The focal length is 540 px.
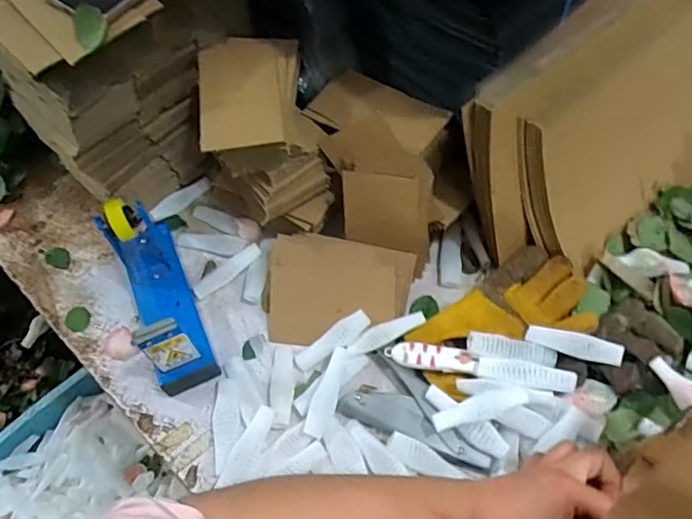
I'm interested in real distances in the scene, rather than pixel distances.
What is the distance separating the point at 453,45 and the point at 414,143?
104mm

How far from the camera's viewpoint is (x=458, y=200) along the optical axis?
65.0 centimetres

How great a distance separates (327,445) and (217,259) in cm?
27.1

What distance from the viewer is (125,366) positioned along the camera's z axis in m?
0.608

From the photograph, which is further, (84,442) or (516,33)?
(84,442)

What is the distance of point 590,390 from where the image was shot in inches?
20.79

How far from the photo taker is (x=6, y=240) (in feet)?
2.360

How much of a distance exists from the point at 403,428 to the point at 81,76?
469 mm

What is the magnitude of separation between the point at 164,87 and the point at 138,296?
0.240 m

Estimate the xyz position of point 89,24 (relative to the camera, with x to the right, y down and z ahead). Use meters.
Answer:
(-0.228, -0.209, 0.480)

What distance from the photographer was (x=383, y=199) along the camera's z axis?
1.844 feet

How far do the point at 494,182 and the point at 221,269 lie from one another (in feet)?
1.099

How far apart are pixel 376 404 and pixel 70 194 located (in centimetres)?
53.4

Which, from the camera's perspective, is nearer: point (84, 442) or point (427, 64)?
point (427, 64)

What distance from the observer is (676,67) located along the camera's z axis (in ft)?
2.096

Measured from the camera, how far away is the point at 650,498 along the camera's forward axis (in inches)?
13.85

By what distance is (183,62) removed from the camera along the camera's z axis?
56.8cm

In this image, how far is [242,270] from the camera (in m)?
0.648

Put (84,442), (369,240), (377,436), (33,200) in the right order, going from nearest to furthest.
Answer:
(377,436)
(369,240)
(33,200)
(84,442)

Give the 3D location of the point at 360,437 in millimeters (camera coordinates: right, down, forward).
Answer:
(15, 175, 530)

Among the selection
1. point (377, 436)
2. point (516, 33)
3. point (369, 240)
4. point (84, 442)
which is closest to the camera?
point (516, 33)

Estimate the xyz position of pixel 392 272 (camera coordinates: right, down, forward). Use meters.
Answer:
(0.050, 0.014, 0.586)

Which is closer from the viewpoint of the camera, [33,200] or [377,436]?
[377,436]
